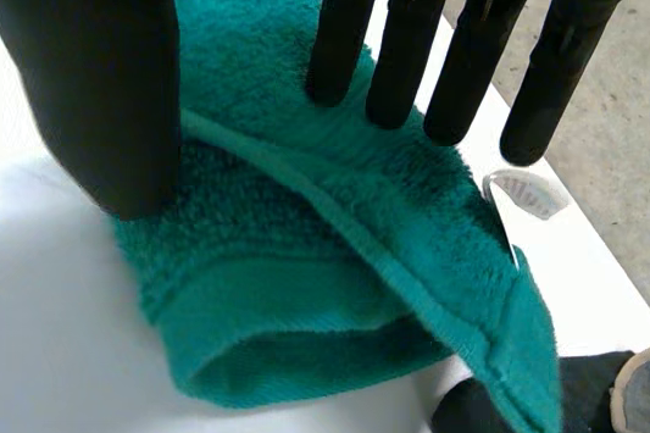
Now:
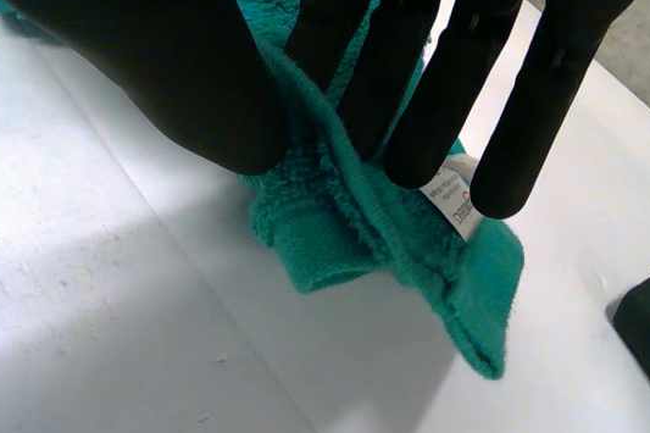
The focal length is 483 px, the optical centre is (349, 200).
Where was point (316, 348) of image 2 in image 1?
out of view
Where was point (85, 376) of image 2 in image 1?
out of view
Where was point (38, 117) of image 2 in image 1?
out of view
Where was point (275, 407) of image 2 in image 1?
out of view
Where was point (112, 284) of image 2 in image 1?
out of view
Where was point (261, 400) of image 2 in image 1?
out of view
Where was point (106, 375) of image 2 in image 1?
out of view
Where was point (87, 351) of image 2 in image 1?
out of view
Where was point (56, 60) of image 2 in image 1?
out of view
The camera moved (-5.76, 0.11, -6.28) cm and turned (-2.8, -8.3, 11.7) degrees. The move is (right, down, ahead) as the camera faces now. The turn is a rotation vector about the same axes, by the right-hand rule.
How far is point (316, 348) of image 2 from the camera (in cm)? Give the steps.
Match in image 1: out of view, so can't triangulate
Estimated depth: about 14.6 cm
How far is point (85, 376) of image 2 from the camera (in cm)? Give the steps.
Match in image 1: out of view, so can't triangulate
Estimated depth: about 11.4 cm
